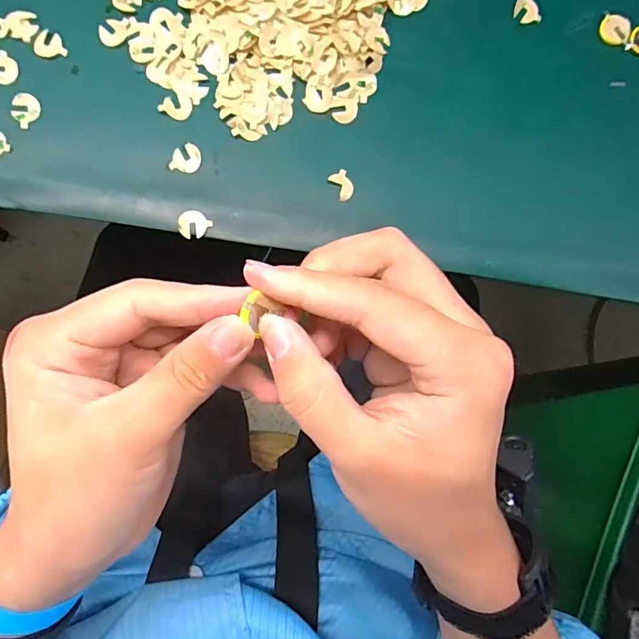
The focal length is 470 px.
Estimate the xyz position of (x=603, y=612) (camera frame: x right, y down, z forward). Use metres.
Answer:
(0.254, 0.263, 0.424)

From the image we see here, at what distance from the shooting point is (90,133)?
301mm

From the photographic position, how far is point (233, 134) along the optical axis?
30.3 centimetres

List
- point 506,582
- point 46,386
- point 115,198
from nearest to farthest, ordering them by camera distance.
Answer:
point 46,386 → point 506,582 → point 115,198

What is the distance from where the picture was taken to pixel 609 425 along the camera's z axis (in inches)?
22.57

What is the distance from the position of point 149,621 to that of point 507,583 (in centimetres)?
21.6

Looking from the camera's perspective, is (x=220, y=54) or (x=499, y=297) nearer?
(x=220, y=54)

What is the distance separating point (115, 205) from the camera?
295 mm

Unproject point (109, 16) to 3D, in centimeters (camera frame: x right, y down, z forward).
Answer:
(-13.5, -19.3, 30.6)

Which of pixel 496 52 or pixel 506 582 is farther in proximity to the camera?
pixel 496 52

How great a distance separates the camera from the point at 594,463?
0.595 m

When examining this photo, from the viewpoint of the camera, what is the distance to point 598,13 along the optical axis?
326 mm

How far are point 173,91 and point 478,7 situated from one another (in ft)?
0.680

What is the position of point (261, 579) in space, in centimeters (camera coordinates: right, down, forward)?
(-4.2, 19.0, 33.9)

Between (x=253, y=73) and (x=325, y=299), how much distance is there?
205mm

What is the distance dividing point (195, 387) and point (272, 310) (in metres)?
0.041

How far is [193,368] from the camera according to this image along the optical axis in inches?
7.04

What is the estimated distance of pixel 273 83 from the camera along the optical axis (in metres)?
0.307

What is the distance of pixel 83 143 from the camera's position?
0.301m

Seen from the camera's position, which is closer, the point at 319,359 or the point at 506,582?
the point at 319,359

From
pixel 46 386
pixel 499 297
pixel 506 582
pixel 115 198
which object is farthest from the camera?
pixel 499 297

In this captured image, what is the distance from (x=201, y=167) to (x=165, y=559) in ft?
0.937

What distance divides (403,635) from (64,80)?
436 millimetres
